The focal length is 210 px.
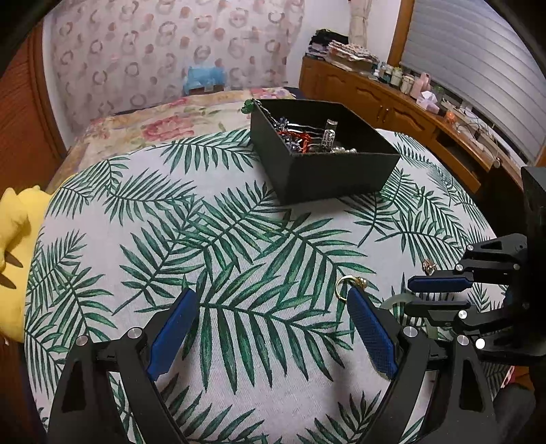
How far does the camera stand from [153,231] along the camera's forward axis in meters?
0.161

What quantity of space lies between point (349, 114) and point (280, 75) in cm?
196.5

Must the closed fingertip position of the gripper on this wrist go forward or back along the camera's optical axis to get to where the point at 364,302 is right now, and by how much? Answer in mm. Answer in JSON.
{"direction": "back", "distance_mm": 35}

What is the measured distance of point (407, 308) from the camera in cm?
12.8

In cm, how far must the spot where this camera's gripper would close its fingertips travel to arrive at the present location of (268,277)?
2.1

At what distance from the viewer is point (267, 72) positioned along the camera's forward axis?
5.144ft

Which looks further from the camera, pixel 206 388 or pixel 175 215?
pixel 175 215

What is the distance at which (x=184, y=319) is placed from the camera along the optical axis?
0.094 metres

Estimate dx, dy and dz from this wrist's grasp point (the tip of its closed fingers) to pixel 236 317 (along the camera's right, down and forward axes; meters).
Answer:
(-0.024, 0.022, 0.001)

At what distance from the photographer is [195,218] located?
0.571ft

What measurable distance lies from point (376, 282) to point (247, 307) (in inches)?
4.18

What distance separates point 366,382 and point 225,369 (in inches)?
3.86

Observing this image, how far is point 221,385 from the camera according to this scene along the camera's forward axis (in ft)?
0.340

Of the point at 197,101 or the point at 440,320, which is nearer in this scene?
the point at 440,320

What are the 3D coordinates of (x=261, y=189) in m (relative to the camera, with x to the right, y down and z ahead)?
(-0.011, -0.042, 0.201)

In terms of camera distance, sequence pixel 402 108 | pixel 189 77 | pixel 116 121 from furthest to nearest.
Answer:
pixel 189 77 → pixel 402 108 → pixel 116 121

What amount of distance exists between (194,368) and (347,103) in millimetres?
1791

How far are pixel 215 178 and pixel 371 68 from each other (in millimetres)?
1847

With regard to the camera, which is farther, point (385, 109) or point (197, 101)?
point (385, 109)

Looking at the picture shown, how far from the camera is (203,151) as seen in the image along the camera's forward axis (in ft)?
0.758

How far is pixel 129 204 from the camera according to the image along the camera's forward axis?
0.175 metres

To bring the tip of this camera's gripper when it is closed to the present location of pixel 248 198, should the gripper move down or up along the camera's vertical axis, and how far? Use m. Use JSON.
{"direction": "up", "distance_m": 0.067}

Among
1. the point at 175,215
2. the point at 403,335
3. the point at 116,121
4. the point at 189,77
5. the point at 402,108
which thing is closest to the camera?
the point at 403,335

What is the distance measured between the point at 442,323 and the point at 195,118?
1.119 m

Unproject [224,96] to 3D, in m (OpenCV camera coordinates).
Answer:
(-0.292, -0.824, 1.056)

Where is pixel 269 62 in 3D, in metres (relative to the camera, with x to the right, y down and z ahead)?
(-0.030, -1.590, 1.492)

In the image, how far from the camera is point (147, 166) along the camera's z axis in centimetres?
20.8
